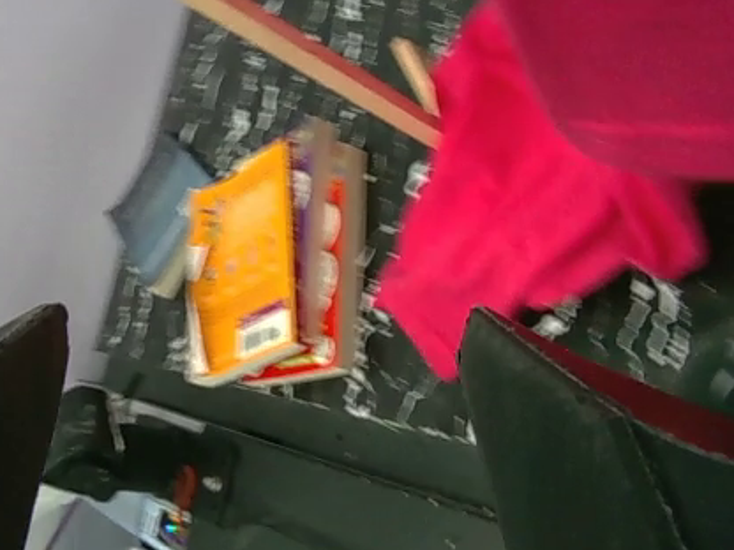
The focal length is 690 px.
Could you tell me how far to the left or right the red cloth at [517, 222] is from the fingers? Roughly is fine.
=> 16 centimeters right.
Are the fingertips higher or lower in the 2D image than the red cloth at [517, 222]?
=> Lower.
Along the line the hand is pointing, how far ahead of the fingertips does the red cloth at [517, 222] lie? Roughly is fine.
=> Around 19 centimeters.
